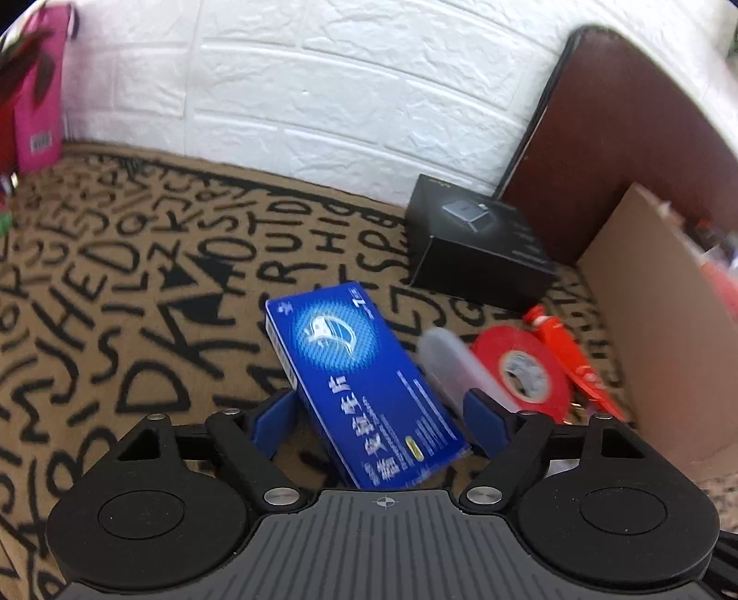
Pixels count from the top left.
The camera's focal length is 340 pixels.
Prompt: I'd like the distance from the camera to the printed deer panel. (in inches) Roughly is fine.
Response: Not visible.

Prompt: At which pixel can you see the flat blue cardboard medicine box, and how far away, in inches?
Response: (365, 388), 6in

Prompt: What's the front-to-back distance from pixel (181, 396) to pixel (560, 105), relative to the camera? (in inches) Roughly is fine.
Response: Approx. 4in.

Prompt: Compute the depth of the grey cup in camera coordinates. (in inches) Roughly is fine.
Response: No grey cup in view.

